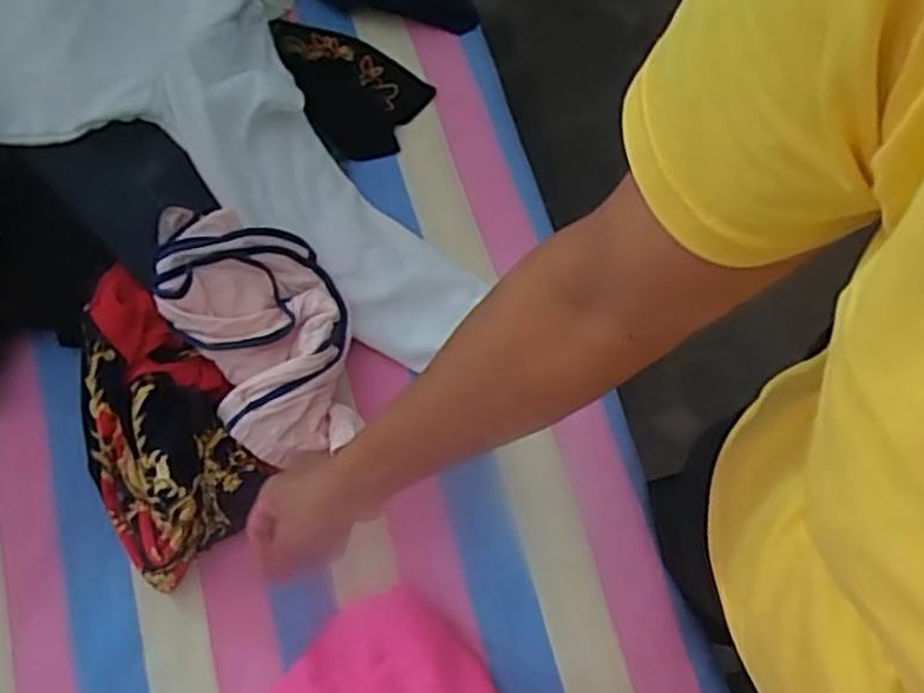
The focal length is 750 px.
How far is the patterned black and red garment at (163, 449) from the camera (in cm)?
64.1
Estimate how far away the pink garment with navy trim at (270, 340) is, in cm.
64.4
